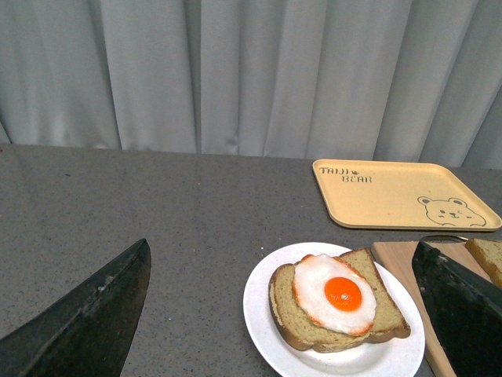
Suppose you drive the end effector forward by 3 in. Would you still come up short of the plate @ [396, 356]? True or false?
true
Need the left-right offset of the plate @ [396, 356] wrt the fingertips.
5.5 in to the right
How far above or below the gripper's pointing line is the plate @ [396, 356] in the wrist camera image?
9.4 in down
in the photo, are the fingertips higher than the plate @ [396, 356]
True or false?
true
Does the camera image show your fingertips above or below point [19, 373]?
above
